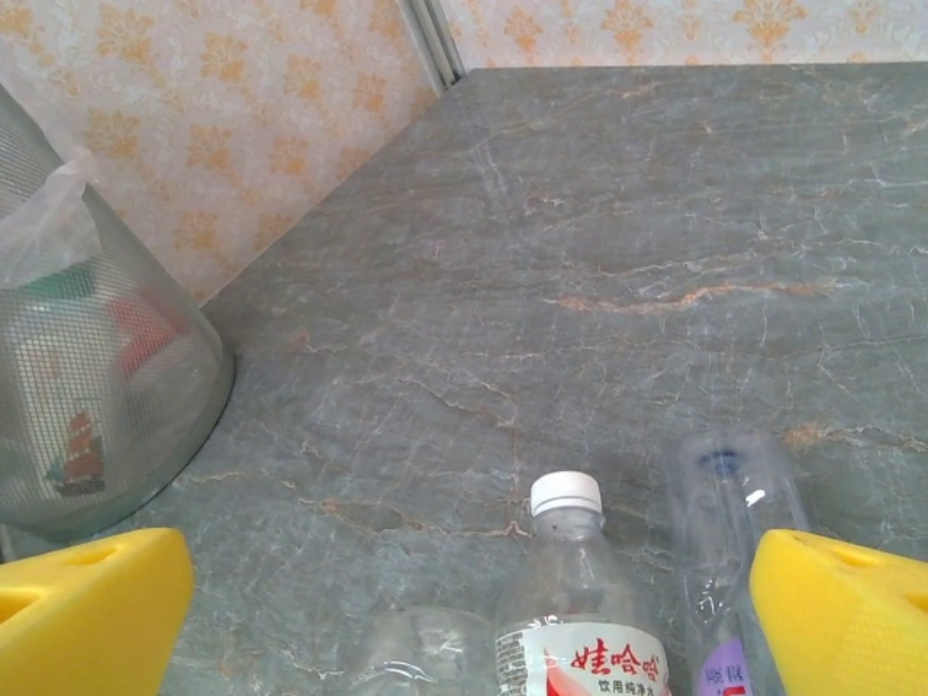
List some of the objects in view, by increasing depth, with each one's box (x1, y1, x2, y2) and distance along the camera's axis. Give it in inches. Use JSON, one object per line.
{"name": "plastic water bottle", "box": [496, 471, 668, 696], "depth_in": 7.8}
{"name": "clear plastic cup", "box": [342, 606, 496, 696], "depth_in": 9.4}
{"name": "plastic water bottle", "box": [667, 426, 808, 696], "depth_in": 9.7}
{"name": "clear plastic bag", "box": [0, 41, 100, 290], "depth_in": 13.0}
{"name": "metal mesh trash bin", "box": [0, 86, 233, 541], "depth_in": 14.9}

